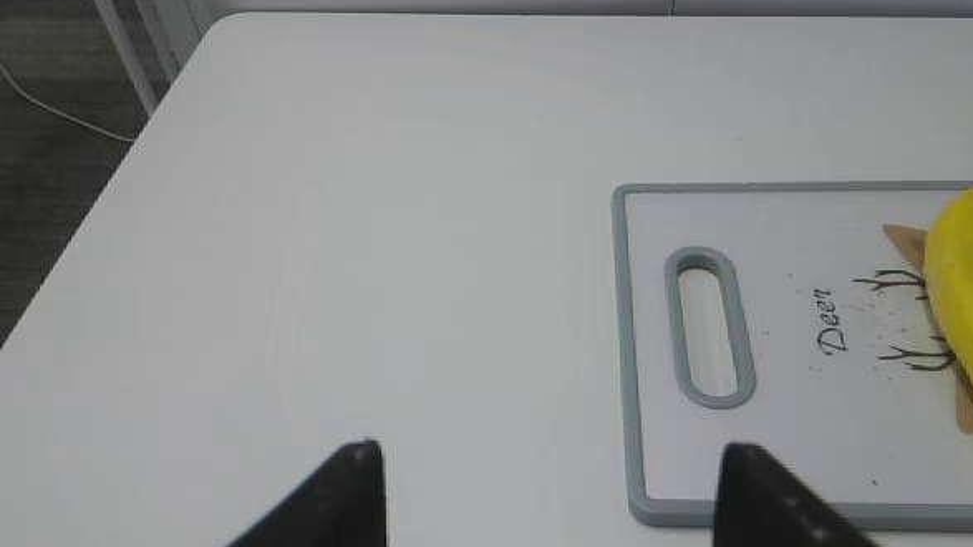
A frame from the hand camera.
The range from the camera to the board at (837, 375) is 41.0 centimetres.
The lateral offset of the board from the gripper fingertips is 14.9 centimetres to the right.
